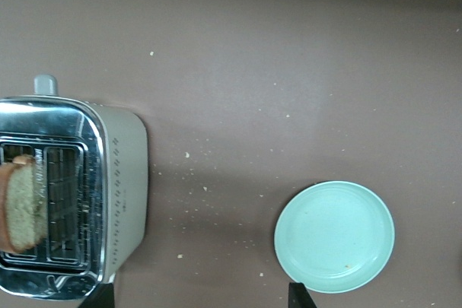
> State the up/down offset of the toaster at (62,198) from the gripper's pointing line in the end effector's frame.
Up by 17 millimetres
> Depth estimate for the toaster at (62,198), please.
377 millimetres
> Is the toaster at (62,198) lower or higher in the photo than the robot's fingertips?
Higher
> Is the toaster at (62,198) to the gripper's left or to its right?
Left
